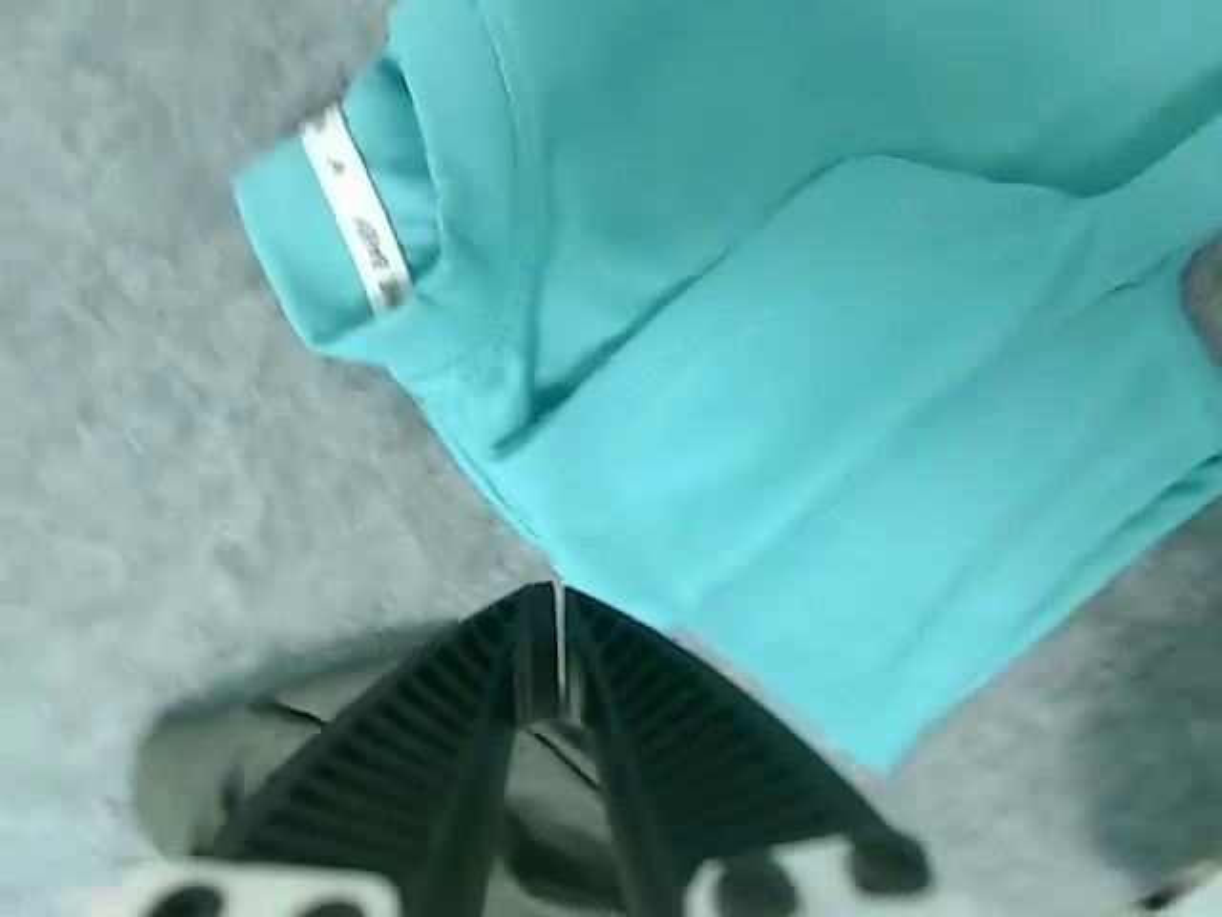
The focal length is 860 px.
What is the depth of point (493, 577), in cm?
23.1
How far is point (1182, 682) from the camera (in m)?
0.202
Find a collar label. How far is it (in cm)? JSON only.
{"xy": [358, 213], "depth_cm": 19.6}
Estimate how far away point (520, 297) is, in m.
0.206
